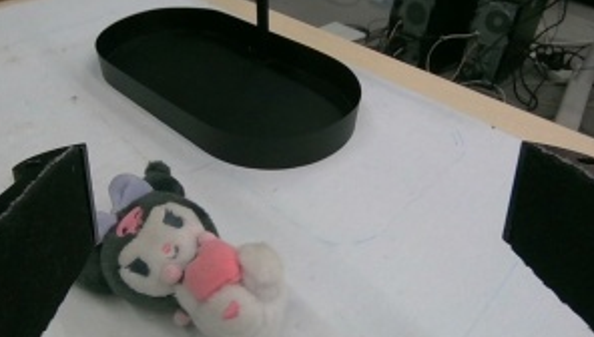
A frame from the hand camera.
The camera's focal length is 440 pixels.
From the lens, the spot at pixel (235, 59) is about 46 centimeters away.
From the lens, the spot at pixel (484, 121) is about 43 centimeters away.
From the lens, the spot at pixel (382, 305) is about 25 centimeters away.
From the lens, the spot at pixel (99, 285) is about 24 centimeters away.
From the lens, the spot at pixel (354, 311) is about 25 centimeters away.
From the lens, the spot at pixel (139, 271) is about 21 centimeters away.
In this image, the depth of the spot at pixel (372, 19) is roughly 210 centimeters.
